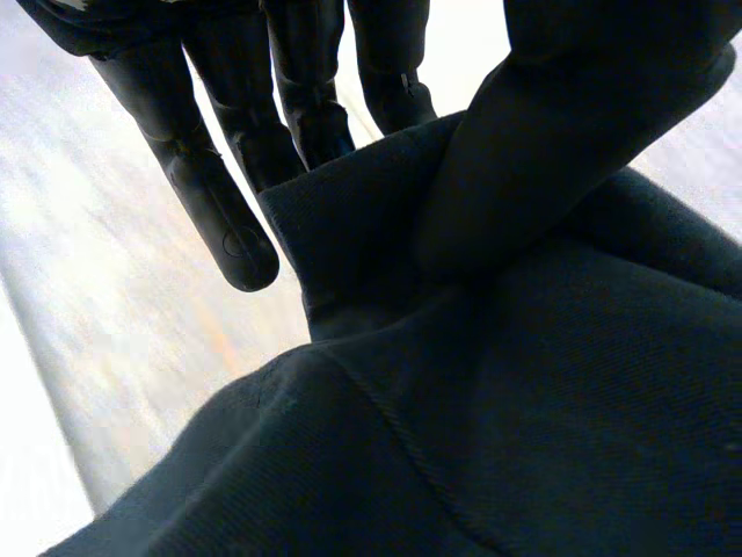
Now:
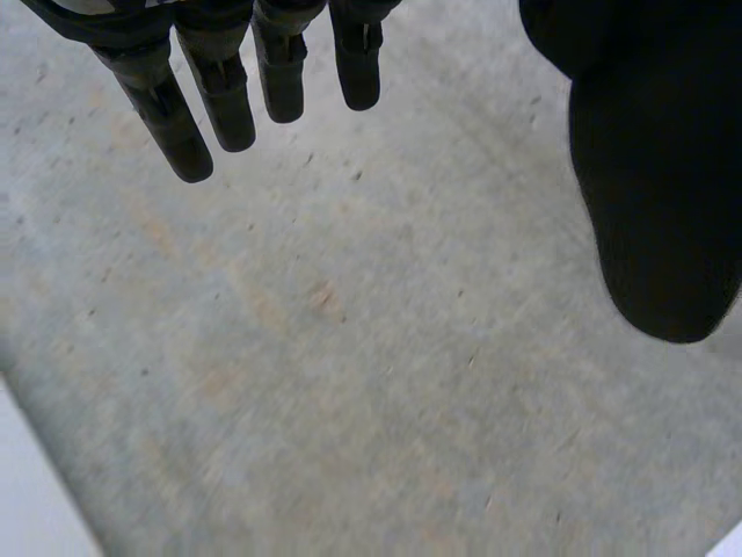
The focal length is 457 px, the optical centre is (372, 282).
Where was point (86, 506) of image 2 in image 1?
out of view
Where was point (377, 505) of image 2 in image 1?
out of view
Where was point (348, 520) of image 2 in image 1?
out of view
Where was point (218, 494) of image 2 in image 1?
out of view
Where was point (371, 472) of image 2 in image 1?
out of view
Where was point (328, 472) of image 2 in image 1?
out of view
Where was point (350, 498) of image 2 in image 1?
out of view
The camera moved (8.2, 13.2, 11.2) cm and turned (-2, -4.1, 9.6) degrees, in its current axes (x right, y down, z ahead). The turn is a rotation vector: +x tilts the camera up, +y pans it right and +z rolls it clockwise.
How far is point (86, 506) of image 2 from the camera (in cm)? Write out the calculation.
Match in image 1: out of view, so can't triangulate
Depth by eye ≈ 45.6 cm
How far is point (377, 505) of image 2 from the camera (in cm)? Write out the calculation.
Match in image 1: out of view, so can't triangulate
Depth by eye ≈ 43.6 cm
